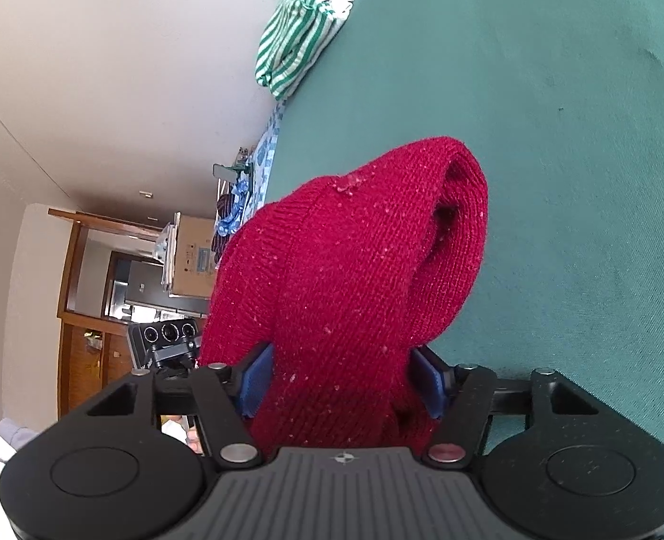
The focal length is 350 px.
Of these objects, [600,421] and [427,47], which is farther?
[427,47]

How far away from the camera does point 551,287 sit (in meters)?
0.131

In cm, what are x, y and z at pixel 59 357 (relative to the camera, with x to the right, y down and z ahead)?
(-218.5, 69.0, 213.5)

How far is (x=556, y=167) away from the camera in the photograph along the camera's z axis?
0.134 meters

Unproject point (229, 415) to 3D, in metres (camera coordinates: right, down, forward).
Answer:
(-0.023, 0.031, 0.070)

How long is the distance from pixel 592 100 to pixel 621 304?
0.303 ft

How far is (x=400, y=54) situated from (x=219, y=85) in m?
0.750

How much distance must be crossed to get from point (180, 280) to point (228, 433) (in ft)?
4.779

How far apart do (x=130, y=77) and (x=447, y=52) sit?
960mm

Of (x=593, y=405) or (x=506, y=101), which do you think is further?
(x=506, y=101)

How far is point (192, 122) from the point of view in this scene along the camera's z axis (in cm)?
104.8

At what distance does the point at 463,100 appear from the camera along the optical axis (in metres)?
0.205

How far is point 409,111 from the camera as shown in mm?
268

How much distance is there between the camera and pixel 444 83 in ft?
0.749

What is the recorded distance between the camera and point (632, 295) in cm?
9.4

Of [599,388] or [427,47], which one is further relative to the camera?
[427,47]

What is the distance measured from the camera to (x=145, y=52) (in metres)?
0.700

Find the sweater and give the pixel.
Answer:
[358, 263]
